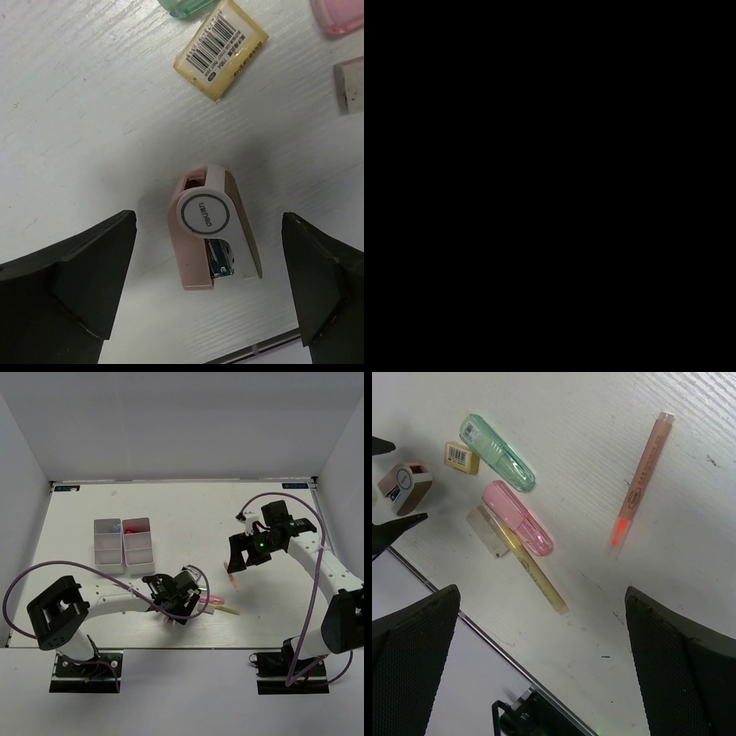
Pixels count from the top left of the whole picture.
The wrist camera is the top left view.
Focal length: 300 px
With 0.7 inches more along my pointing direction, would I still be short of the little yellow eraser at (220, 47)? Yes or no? Yes.
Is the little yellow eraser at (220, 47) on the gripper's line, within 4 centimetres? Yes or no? No.
